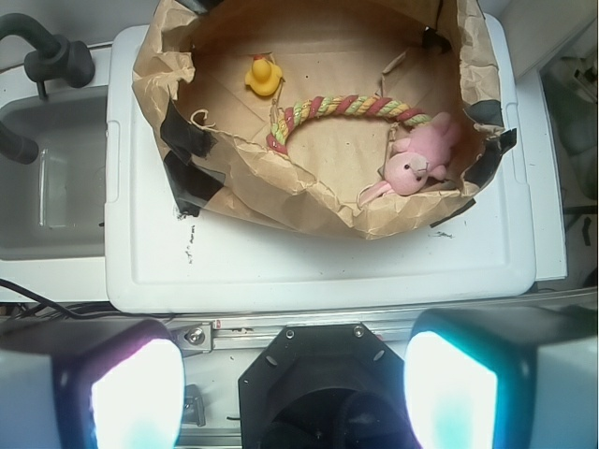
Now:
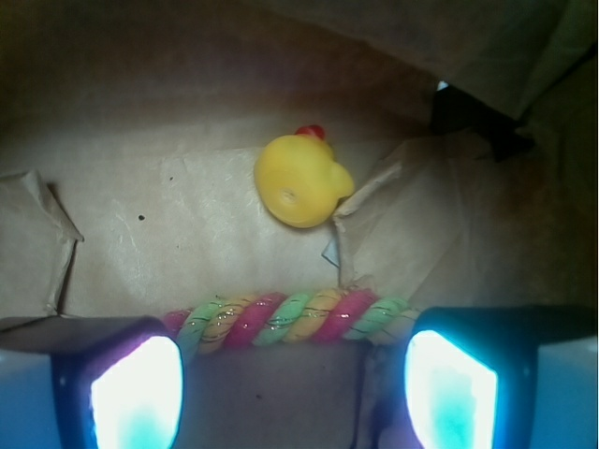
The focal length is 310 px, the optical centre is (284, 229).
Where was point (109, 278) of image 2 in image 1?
[295, 95]
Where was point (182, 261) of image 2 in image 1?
[323, 91]
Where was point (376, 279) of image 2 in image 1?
[396, 101]
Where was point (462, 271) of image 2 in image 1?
[432, 101]
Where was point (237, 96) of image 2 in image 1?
[345, 31]
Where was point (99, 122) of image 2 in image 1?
[293, 39]
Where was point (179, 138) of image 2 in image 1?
[322, 47]
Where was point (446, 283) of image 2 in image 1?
[425, 105]
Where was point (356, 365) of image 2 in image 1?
[387, 130]
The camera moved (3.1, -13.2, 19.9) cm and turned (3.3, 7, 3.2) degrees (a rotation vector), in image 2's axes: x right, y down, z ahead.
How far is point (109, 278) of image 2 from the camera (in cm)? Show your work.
Match in image 1: (295, 95)
Lens distortion: small
Corrected for the turn = (295, 95) rotated by (-3.3, -7, -3.2) degrees = (250, 116)
Shift in y = 116 − 278 = -162 px
Pixels from centre = 116 − 229 = -113 px
Depth = (focal length × move down − pixels from centre × move ahead) ÷ shift = (310 × (-13.2) − (-113) × 19.9) ÷ (-162) = (-4092 − (-2248.7)) ÷ (-162) = -1843.3 ÷ (-162) = 11.4 cm
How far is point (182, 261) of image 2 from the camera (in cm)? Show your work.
Match in image 1: (323, 91)
Lens distortion: small
Corrected for the turn = (323, 91) rotated by (-3.3, -7, -3.2) degrees = (277, 112)
Shift in y = 112 − 261 = -149 px
Pixels from centre = 112 − 229 = -117 px
Depth = (focal length × move down − pixels from centre × move ahead) ÷ shift = (310 × (-13.2) − (-117) × 19.9) ÷ (-149) = (-4092 − (-2328.3)) ÷ (-149) = -1763.7 ÷ (-149) = 11.8 cm
